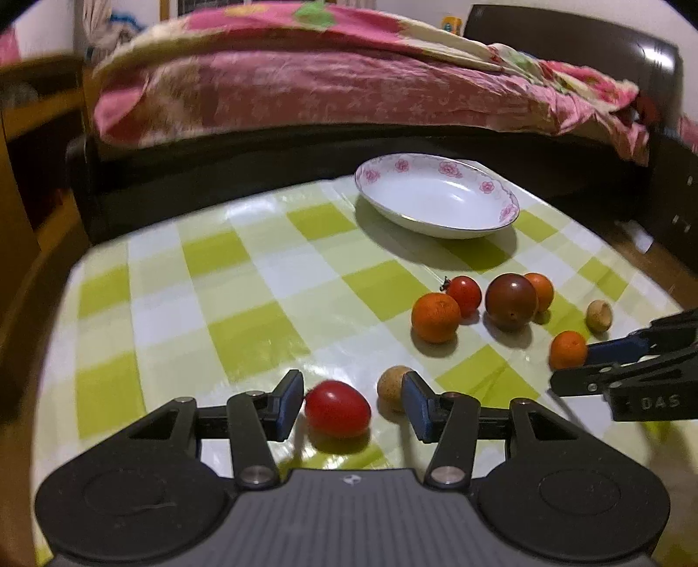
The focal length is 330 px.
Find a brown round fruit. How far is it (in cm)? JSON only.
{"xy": [510, 298], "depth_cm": 21.2}
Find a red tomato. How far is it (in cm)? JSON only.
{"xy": [335, 410], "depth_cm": 15.4}
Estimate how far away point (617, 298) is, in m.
0.259
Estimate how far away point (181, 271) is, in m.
0.256
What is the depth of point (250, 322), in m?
0.223
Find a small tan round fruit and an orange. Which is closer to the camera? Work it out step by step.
Small tan round fruit: at (388, 386), depth: about 17.2 cm
Orange: at (435, 312), depth: about 20.7 cm
Depths: 17.2 < 20.7
Closer to the camera: small tan round fruit
